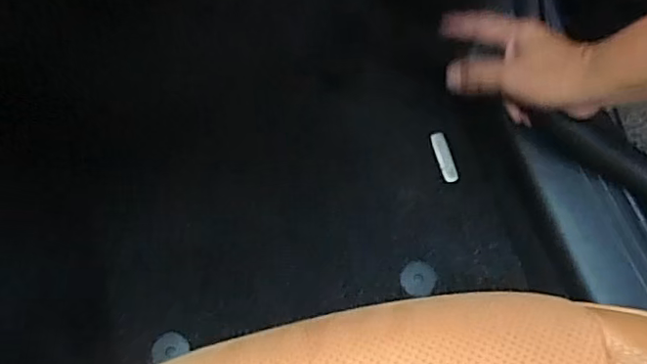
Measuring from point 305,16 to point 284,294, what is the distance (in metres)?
0.33

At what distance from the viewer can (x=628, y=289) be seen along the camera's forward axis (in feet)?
1.74

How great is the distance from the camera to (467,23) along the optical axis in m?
0.57

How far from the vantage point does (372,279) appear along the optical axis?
2.024 feet

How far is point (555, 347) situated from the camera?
0.854 feet

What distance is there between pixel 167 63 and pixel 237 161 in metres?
0.14

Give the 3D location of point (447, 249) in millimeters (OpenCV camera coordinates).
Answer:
(141, 76, 625)

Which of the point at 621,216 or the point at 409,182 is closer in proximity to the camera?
the point at 621,216

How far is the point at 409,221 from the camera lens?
2.127 feet

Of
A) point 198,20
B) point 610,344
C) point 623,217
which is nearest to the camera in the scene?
point 610,344

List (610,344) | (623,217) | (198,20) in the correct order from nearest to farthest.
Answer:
(610,344) → (623,217) → (198,20)

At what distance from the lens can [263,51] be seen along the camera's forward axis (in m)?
0.67

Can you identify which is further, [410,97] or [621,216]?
[410,97]

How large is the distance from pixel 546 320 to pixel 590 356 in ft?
0.08

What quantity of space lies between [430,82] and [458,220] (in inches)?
6.82

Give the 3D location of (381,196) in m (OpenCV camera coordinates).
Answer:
(0.070, 0.017, 0.664)

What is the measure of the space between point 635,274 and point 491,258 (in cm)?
13.9

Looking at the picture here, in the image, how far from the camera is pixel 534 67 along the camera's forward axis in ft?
1.64

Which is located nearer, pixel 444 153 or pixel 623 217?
pixel 623 217

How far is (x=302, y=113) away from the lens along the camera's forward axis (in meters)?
0.68

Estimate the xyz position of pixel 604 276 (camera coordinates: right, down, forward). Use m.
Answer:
(0.277, 0.093, 0.540)

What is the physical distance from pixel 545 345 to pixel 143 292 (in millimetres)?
442

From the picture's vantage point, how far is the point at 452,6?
65.4cm
